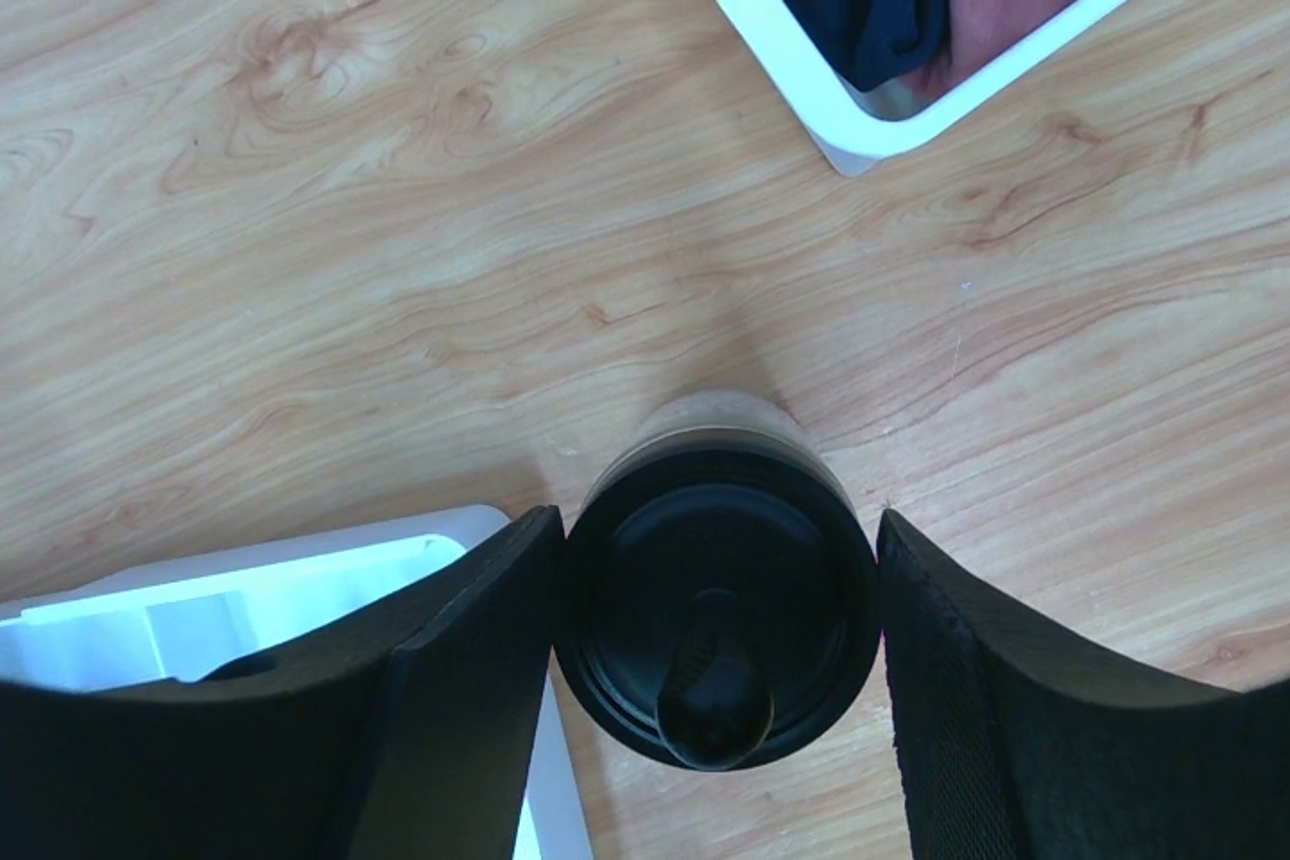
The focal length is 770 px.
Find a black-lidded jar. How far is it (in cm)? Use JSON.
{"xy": [719, 631], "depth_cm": 11.9}
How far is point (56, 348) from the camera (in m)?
0.254
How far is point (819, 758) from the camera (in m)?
0.269
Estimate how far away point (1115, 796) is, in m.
0.053
